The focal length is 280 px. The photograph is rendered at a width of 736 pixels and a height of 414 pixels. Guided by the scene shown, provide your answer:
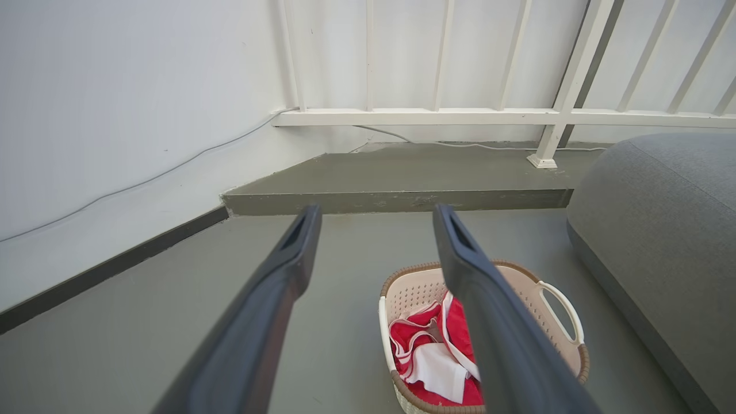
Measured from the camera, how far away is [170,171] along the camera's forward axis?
2.212 ft

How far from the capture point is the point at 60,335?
0.53 metres

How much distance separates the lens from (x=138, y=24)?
1.701 feet

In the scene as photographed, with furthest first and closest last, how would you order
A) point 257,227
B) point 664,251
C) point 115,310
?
point 257,227 > point 115,310 > point 664,251

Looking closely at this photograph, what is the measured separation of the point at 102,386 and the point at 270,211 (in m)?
0.51

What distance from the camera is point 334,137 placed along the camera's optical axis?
3.362 feet

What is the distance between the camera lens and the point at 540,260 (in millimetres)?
696

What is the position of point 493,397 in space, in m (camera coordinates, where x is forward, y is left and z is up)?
(0.061, -0.028, -0.044)

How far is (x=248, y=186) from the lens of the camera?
33.14 inches

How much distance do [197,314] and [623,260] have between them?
85.2cm

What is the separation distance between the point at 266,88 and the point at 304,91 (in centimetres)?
12.3

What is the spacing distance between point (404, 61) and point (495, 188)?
0.53m

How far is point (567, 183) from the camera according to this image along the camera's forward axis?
852 mm

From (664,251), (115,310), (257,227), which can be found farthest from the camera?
(257,227)

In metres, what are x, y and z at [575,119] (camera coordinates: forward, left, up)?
(0.849, -0.643, 0.241)

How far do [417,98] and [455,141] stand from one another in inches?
8.96

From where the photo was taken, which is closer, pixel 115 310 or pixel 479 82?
pixel 115 310

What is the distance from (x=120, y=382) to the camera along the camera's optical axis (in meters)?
0.47

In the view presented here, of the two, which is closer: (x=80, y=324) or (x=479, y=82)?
(x=80, y=324)

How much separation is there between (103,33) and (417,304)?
30.62 inches

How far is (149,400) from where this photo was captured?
0.45 m

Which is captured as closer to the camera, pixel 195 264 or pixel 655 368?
pixel 655 368

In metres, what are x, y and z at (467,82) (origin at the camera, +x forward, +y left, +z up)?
(1.007, -0.360, 0.417)
